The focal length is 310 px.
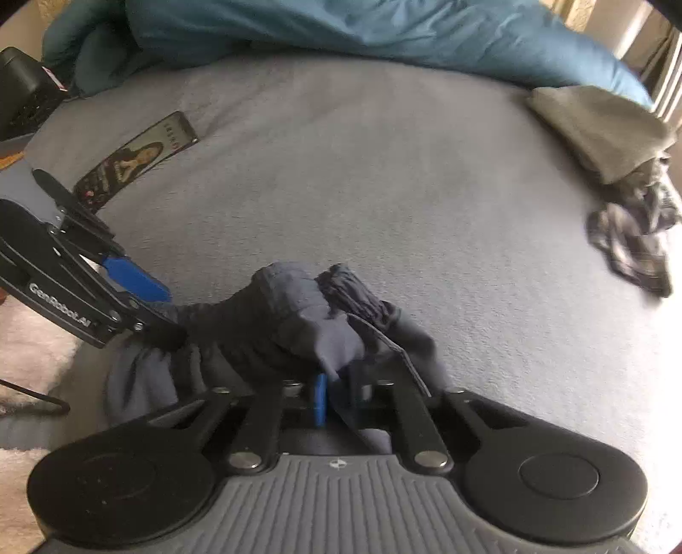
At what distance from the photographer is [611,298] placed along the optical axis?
205mm

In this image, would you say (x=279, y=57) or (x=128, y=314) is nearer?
(x=128, y=314)

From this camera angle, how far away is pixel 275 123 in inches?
10.33

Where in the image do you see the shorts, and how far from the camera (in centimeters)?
(298, 323), 12.9 centimeters

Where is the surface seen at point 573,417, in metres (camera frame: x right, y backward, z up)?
(0.158, -0.160, -0.081)

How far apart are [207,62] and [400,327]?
0.44m

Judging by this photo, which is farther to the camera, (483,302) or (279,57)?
(279,57)

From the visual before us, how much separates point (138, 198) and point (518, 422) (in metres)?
0.29

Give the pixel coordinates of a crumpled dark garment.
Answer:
(630, 238)

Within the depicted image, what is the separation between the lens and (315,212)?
0.22 meters

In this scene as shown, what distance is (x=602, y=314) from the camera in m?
0.20

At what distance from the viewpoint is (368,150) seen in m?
0.25

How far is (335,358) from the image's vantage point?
125 millimetres

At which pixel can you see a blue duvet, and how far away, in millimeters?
(383,30), 300 millimeters

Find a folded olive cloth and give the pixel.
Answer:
(597, 127)

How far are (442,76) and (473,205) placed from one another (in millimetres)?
249

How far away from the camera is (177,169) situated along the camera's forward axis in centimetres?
23.9

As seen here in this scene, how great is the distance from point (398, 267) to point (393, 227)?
0.109 feet

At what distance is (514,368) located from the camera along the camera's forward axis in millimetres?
173

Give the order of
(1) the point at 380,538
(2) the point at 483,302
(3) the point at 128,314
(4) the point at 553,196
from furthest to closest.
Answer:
(4) the point at 553,196
(2) the point at 483,302
(3) the point at 128,314
(1) the point at 380,538

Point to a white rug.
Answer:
(25,341)

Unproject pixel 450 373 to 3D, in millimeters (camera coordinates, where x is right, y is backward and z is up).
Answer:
(64, -172, -44)
